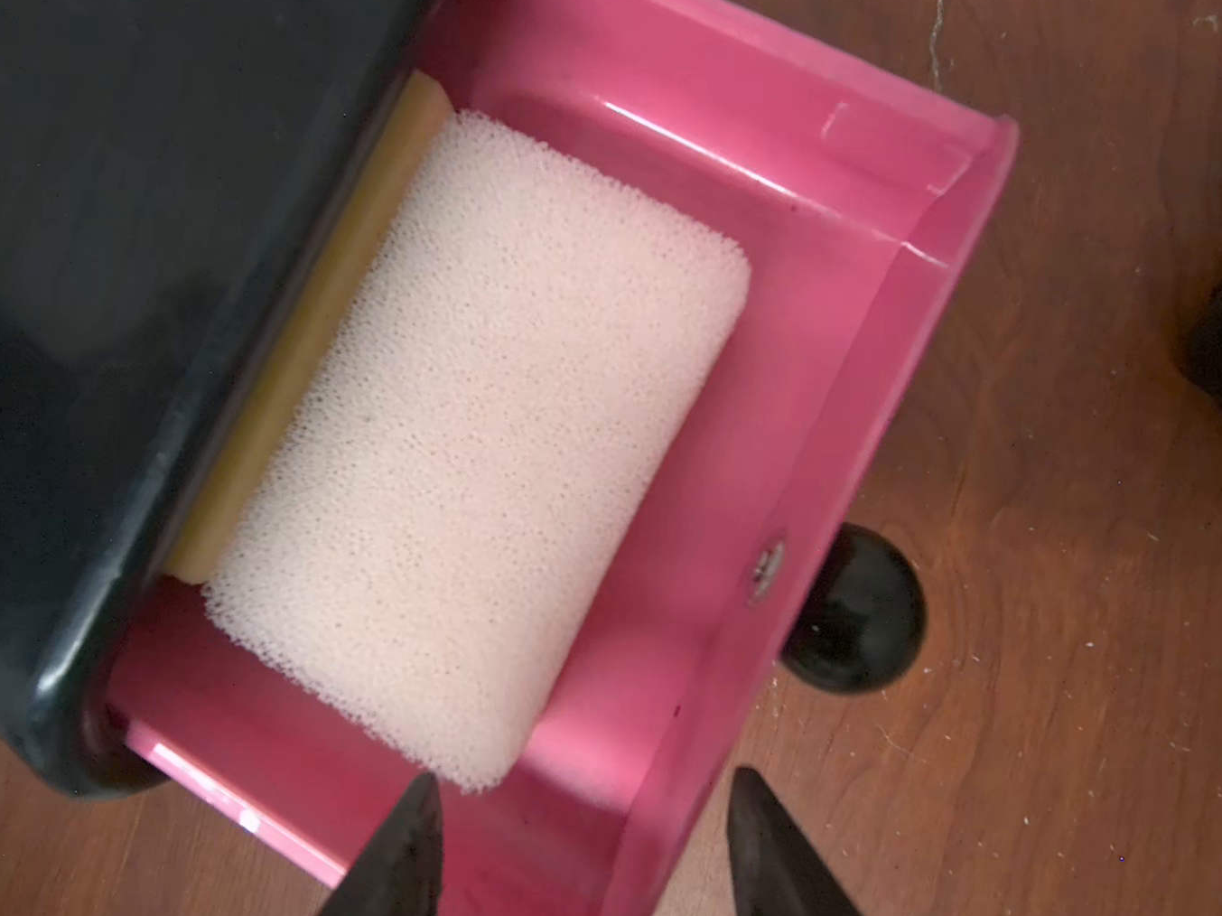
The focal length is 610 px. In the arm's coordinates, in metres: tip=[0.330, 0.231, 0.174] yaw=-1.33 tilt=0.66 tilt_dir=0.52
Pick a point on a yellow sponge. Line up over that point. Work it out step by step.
Yellow sponge: at (423, 107)
Going straight down, the gripper lands at: (631, 737)
Offset right in the picture ≈ -0.036 m
Offset up in the picture ≈ 0.119 m
Picture right, in the arm's axes = (cos(yaw), sin(yaw)) = (cos(-1.33), sin(-1.33)) = (0.238, -0.971)
Picture up, in the arm's axes = (-sin(yaw), cos(yaw)) = (0.971, 0.238)
Move = offset right × picture right + offset up × picture up = -0.036 × (0.238, -0.971) + 0.119 × (0.971, 0.238) = (0.107, 0.063) m
Target = tip + move = (0.330, 0.231) + (0.107, 0.063) = (0.437, 0.294) m
Distance to move = √(0.107² + 0.063²) = 0.124 m
Lined up already (within 0.02 m)? 0.124 ≥ 0.02, so no
